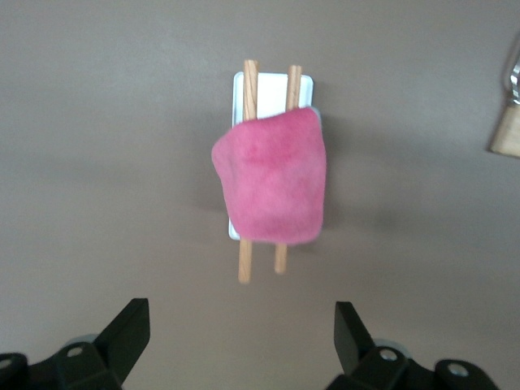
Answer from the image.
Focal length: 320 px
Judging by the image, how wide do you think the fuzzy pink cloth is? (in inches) roughly 4.7 inches
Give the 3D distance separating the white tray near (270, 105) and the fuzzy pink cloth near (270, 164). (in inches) roughly 5.5 inches
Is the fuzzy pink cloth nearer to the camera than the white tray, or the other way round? the fuzzy pink cloth
